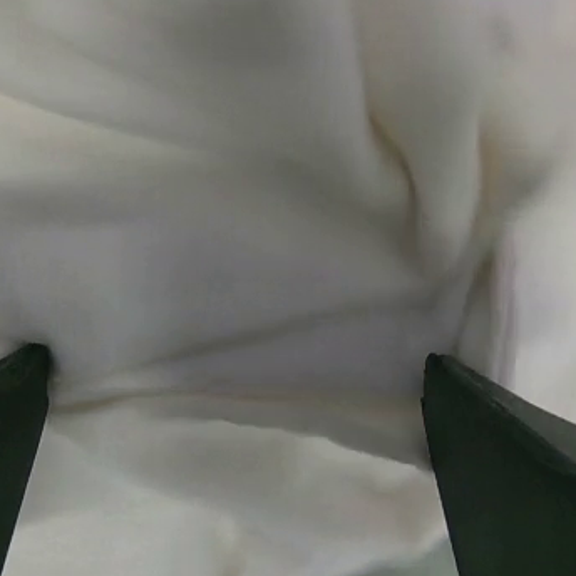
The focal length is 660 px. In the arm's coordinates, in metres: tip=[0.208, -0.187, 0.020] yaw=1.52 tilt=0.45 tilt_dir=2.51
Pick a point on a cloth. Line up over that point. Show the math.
Cloth: at (206, 139)
Where the gripper would land: (228, 353)
Error right in the picture ≈ -0.004 m
Error up in the picture ≈ 0.050 m
Picture right, in the arm's axes = (cos(yaw), sin(yaw)) = (cos(1.52), sin(1.52)) = (0.051, 0.999)
Picture up, in the arm's axes = (-sin(yaw), cos(yaw)) = (-0.999, 0.051)
Move = error right · picture right + error up · picture up = -0.004 · (0.051, 0.999) + 0.050 · (-0.999, 0.051) = (-0.050, -0.001) m
Target = tip + move = (0.208, -0.187) + (-0.050, -0.001) = (0.158, -0.188) m
Length of the move = √((-0.050)² + (-0.001)²) = 0.050 m
Already lined up (within 0.02 m)? 0.050 ≥ 0.02, so no
